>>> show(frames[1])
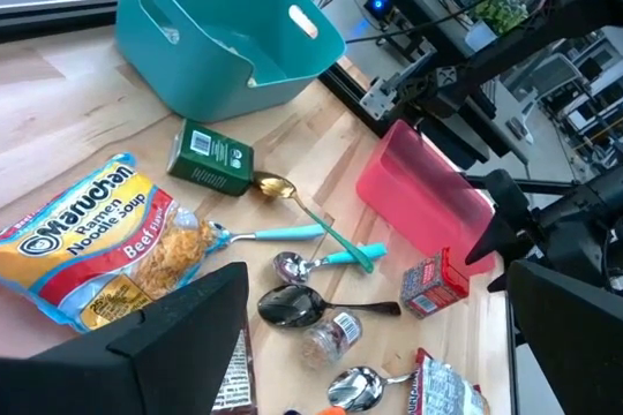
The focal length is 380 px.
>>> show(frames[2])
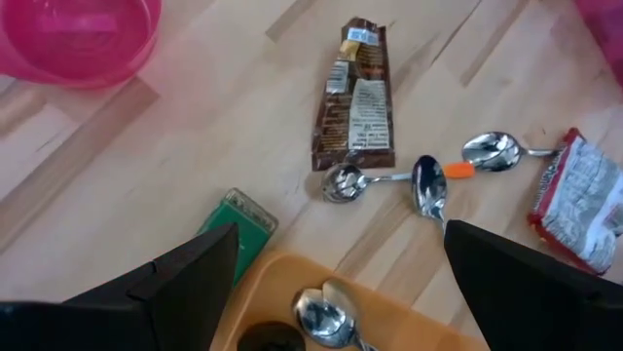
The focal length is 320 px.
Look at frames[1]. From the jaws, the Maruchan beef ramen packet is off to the left as seen in the photo.
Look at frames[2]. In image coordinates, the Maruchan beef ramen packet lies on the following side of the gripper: right.
